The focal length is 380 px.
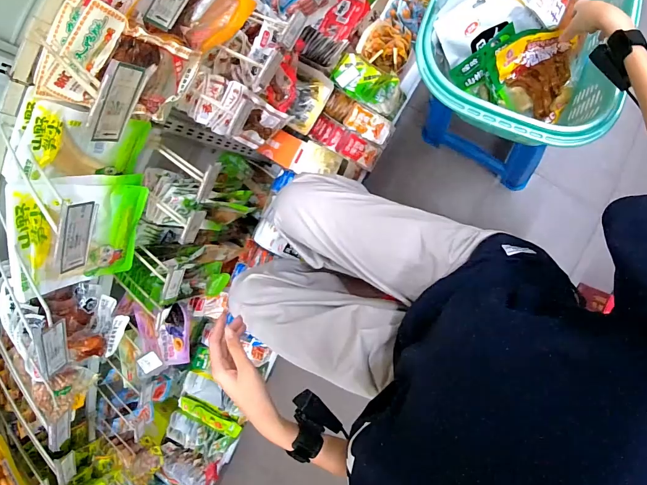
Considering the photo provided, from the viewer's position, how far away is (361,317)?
0.637 metres

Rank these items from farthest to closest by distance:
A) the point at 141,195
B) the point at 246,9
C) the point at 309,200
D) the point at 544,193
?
1. the point at 544,193
2. the point at 309,200
3. the point at 141,195
4. the point at 246,9

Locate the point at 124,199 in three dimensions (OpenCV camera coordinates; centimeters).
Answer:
(-30.8, -5.1, 52.4)

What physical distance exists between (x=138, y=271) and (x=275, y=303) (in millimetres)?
316

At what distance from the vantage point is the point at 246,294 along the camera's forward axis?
2.143 feet

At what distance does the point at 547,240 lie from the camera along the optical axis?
974 mm

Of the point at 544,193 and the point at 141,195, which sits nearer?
the point at 141,195

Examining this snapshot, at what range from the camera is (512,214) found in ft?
3.416

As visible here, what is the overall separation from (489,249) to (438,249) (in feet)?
0.269

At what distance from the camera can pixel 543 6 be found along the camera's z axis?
439 millimetres

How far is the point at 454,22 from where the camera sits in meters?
0.460

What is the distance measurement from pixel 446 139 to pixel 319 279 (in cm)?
59.2

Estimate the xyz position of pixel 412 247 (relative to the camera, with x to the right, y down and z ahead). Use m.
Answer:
(0.140, 0.009, 0.591)

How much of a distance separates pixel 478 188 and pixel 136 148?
0.949 m

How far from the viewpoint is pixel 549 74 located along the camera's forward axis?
1.753 ft

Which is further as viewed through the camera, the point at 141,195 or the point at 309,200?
the point at 309,200

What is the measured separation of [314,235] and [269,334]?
187mm

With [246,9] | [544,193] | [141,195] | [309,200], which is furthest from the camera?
[544,193]

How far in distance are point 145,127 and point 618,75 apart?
66.5 centimetres

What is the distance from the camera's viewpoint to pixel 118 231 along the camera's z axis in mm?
540

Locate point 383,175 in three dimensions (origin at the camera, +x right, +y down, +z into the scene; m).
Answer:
(0.180, -0.202, 1.128)

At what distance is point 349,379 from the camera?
24.35 inches
